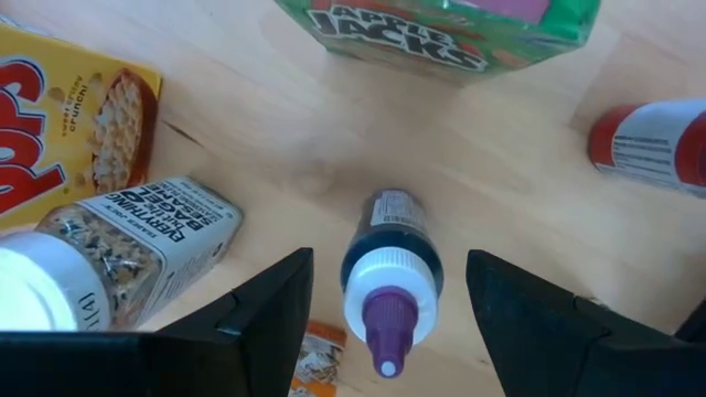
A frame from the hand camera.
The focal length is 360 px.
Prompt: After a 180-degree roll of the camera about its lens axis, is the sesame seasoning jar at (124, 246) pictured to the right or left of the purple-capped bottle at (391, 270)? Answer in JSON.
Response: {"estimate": "right"}

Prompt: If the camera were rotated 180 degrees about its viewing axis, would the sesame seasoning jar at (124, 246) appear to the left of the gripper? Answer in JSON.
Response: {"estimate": "no"}

